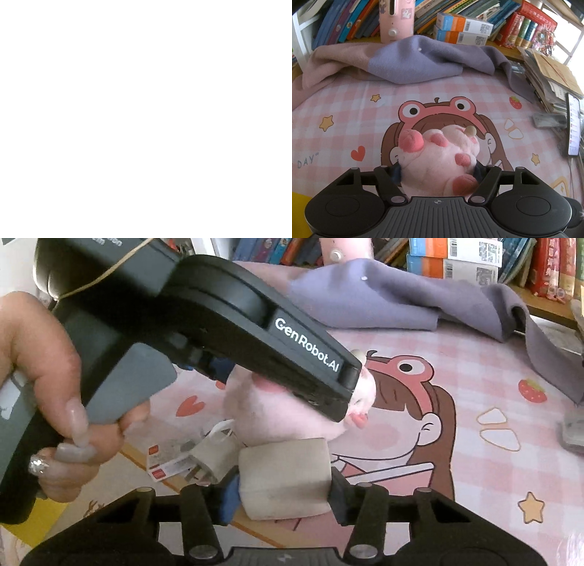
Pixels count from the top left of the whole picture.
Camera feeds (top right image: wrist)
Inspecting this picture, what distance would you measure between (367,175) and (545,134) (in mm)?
341

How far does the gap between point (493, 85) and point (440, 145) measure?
0.819ft

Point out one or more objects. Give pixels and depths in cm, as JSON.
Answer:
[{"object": "plush toy", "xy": [438, 157], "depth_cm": 11.0}, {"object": "blanket", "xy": [416, 60], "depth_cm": 22.8}, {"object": "sheet", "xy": [346, 110], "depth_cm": 20.9}]

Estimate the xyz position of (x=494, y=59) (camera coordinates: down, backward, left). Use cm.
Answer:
(-16.8, -29.3, -14.0)

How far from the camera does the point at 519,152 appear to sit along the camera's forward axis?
21.4 centimetres

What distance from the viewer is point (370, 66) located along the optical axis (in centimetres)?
20.4

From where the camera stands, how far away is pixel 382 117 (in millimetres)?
213

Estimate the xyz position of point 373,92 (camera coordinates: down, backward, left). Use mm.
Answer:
(-67, -239, 128)

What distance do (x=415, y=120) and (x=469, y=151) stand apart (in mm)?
119

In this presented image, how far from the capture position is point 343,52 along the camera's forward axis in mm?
194

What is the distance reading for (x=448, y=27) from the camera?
0.26m

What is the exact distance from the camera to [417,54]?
8.92 inches

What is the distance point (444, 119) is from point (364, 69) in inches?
6.99

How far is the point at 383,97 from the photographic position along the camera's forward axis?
235 millimetres

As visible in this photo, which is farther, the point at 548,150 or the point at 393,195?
the point at 548,150

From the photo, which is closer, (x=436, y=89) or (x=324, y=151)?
(x=324, y=151)

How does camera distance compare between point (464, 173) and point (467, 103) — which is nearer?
point (464, 173)

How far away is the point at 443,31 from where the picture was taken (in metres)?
0.28
